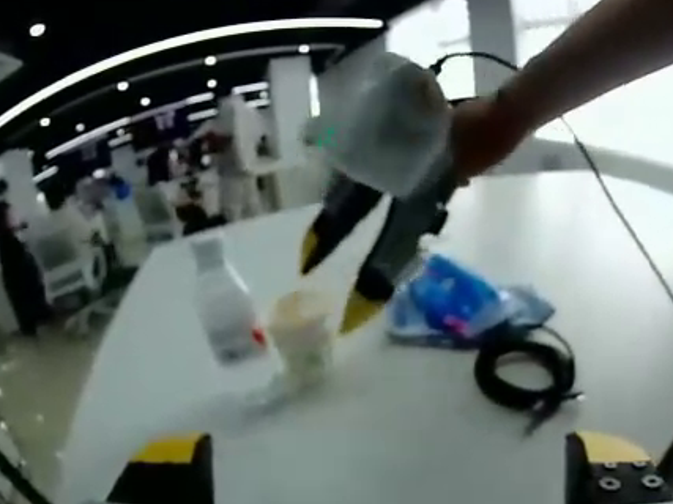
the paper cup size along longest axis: 100 millimetres
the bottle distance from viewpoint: 263 millimetres
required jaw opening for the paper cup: 60 millimetres
